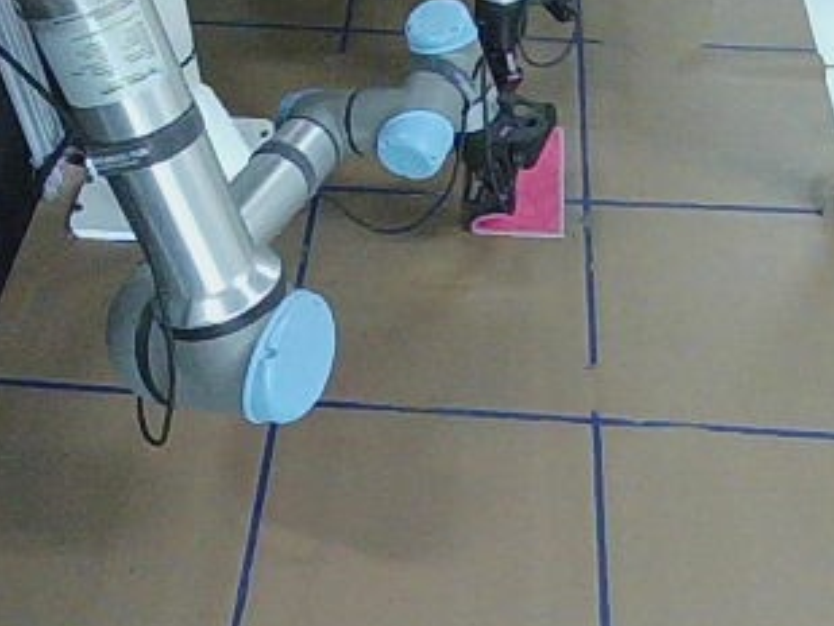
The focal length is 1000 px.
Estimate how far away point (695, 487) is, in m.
1.19
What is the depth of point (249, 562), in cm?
112.6
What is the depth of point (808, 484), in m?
1.19
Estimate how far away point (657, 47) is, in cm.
169.5
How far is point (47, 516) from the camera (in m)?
1.16
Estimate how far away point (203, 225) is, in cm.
76.6
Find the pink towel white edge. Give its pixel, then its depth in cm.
(541, 211), 144.6 cm
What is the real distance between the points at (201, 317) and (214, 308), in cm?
1.3
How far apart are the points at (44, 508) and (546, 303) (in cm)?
69.4
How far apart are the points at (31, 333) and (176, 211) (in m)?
0.64
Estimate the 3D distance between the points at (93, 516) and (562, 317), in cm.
65.4
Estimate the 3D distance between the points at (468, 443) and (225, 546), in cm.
31.7
